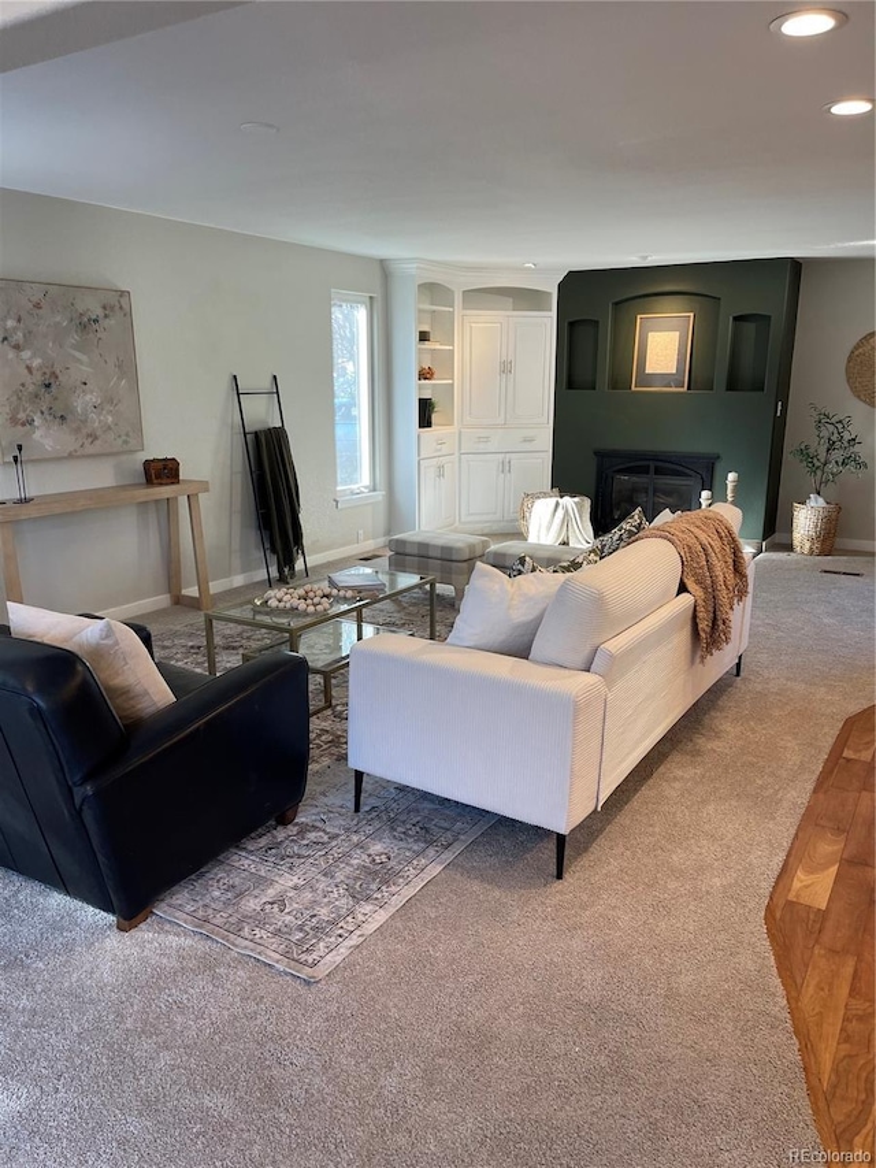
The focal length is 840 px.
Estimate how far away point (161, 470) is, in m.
5.04
